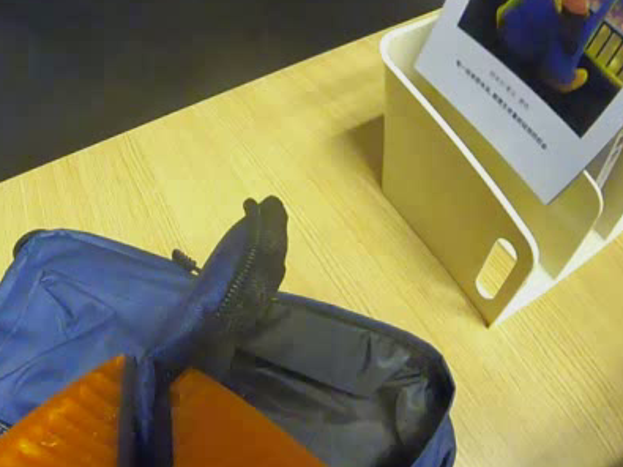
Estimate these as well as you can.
Seen from the camera, the blue schoolbag at (67, 316) lies further off than the spot at (245, 428) by about 24.2 cm.
Seen from the camera, the spot at (417, 182) lies further off than the bookshelf at (462, 180) by about 7.2 cm.
Seen from the camera, the wooden table at (226, 158) lies further off than the spot at (92, 431) by about 48.3 cm.
Seen from the camera, the spot at (358, 163) lies further off than the spot at (283, 459) by about 47.1 cm.
Seen from the camera, the spot at (174, 179) lies further off than the spot at (138, 321) by about 20.6 cm.
